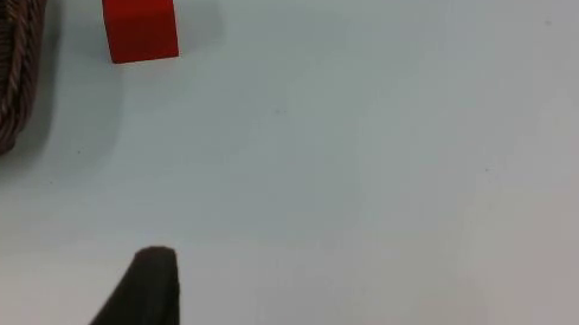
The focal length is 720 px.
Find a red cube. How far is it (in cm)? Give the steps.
Location: (137, 2)
Endpoints: (105, 18), (173, 10)
Size in pixels = √((173 − 105)² + (18 − 10)²) = 68 px
True size ≈ 4.7 cm
Distance from the camera = focal length × true size / size in pixels = 720 × 4.7 / 68 = 49.8 cm
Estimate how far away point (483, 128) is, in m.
0.48
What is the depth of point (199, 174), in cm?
46.3
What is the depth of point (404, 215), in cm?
43.8
